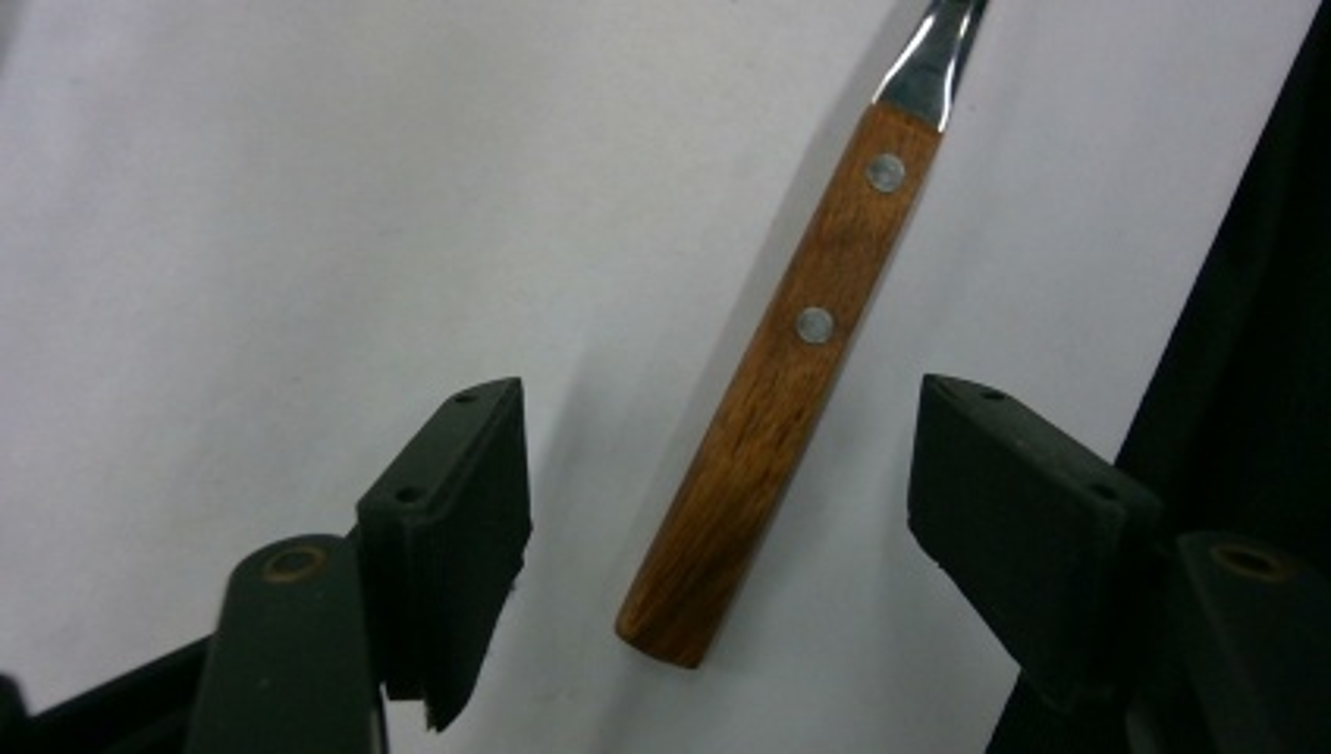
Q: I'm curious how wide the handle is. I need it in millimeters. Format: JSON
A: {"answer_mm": 15}
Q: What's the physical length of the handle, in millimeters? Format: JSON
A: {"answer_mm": 104}
